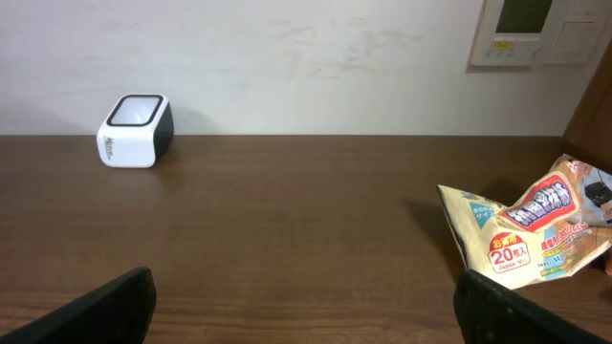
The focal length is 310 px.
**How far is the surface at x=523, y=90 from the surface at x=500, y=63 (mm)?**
88

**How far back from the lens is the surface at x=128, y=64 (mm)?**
566

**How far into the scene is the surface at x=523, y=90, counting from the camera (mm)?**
600

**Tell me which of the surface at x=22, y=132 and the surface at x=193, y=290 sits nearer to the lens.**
surface at x=193, y=290

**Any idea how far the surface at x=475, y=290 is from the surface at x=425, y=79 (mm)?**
576

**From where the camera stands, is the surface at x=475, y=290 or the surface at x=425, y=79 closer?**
surface at x=475, y=290

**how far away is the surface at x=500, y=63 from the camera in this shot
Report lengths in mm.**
563

